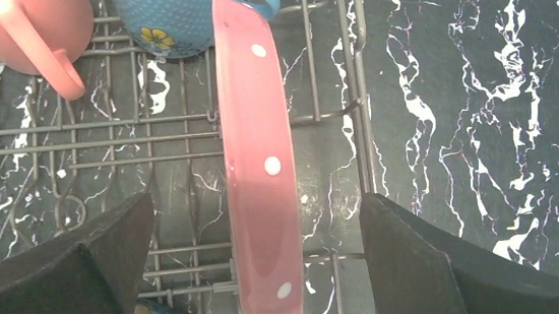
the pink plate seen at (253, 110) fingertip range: 3.4 centimetres
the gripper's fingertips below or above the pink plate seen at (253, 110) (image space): below
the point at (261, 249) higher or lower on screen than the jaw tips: lower
